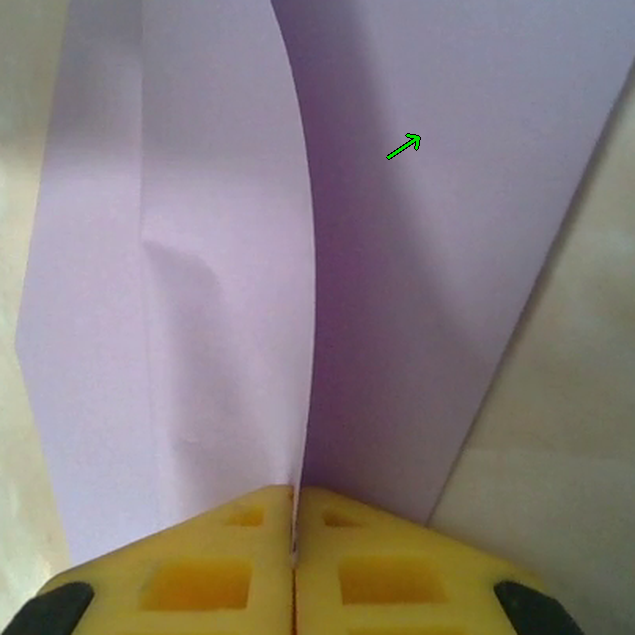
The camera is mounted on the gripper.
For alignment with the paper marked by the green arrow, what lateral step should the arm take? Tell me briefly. For the paper marked by the green arrow: 1.5 cm to the right.
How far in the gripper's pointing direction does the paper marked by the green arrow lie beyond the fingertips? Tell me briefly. 0.6 cm or so.
